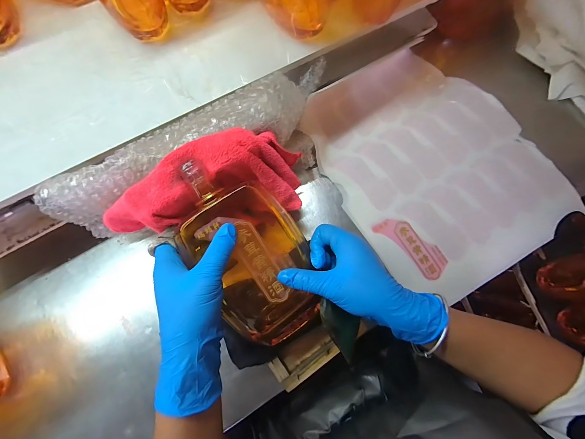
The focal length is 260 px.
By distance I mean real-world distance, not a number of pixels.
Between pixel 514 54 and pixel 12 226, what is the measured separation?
2.520ft

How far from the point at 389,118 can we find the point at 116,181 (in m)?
0.383

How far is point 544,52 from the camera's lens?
0.411m

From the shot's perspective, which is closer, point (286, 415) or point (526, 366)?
point (526, 366)

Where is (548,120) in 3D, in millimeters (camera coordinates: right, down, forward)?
(413, -160, 426)

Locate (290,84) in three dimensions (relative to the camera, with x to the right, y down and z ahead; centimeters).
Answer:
(-0.2, -15.5, 30.3)

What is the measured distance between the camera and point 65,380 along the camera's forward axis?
1.120ft

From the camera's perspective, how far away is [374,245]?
1.223ft

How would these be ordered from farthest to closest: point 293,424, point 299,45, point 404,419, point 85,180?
1. point 293,424
2. point 299,45
3. point 85,180
4. point 404,419

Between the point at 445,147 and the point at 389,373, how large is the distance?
1.092 feet

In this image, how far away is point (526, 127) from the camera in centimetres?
44.1

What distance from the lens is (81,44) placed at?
312mm

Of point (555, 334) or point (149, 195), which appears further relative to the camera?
point (555, 334)

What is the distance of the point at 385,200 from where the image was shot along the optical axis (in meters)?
0.388

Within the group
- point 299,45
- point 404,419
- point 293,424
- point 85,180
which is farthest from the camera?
point 293,424

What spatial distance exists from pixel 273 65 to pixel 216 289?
258 millimetres

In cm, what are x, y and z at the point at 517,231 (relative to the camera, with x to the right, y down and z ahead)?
(31.9, 1.7, 37.5)

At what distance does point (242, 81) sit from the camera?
0.305 meters

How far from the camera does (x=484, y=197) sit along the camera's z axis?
39.0cm

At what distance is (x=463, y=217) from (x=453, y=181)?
0.054 meters

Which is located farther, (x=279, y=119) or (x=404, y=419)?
(x=279, y=119)

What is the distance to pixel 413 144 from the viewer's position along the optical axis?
0.407m

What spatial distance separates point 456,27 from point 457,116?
173 mm
